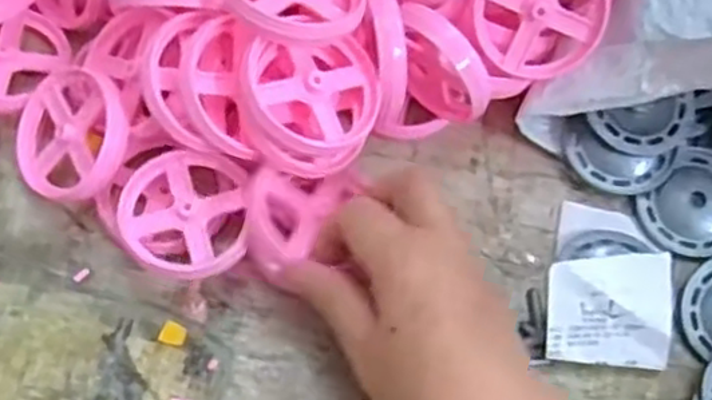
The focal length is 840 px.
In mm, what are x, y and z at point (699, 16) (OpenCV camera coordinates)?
(161, -85, 401)

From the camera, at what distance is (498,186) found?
43.4 centimetres

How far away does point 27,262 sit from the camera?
0.402 metres

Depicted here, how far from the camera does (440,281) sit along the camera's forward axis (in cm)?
32.9

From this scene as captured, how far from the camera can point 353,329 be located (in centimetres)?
33.5

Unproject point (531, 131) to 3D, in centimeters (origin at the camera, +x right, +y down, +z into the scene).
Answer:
(9.1, -3.5, 43.9)

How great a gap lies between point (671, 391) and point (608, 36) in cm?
17.2

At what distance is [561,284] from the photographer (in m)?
0.373

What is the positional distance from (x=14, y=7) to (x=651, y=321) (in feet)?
1.149

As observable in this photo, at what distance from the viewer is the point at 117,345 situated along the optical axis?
38.5 centimetres

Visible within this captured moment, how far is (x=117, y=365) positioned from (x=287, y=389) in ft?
0.258

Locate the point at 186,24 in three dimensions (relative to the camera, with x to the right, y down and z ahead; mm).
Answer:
(-77, -80, 393)

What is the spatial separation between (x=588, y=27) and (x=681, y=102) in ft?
0.224

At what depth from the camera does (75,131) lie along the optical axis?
0.405m

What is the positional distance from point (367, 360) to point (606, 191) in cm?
17.4

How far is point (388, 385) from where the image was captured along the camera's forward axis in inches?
12.36

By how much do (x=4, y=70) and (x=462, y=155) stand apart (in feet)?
0.783

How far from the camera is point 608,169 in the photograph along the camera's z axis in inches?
16.91
